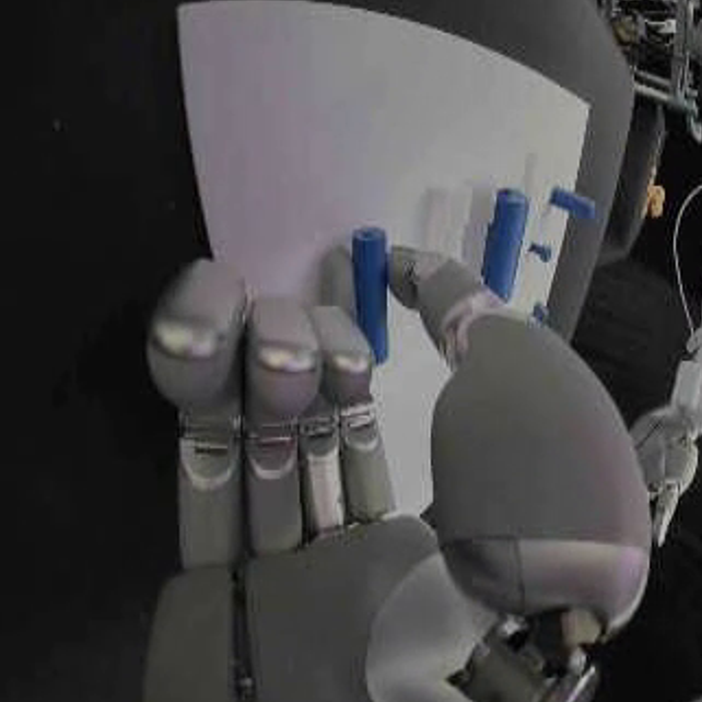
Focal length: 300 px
If I'm looking through this camera, how far away is the short blue peg at x=368, y=289?
=> 0.132 m.
Depth estimate for the long cylinder at x=508, y=243, please.
=> 0.158 m.
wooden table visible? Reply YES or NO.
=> NO.
How far into the scene is point x=624, y=344, counting from the camera?
=> 1.203 m.
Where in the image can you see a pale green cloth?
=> No pale green cloth in view, so I can't say.
